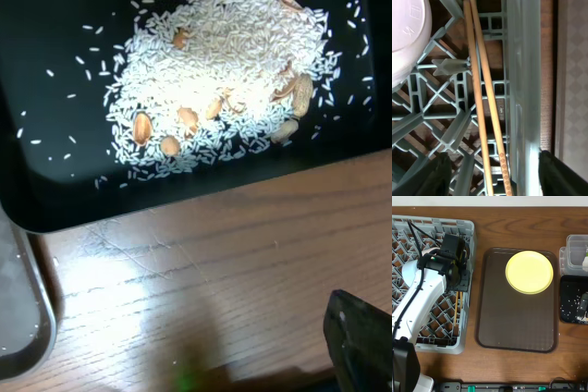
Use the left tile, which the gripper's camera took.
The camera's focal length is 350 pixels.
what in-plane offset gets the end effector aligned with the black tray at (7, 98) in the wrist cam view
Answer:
9.4 cm left and 3.2 cm up to line up with the black tray at (7, 98).
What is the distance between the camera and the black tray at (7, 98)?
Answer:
23.7 cm or so.
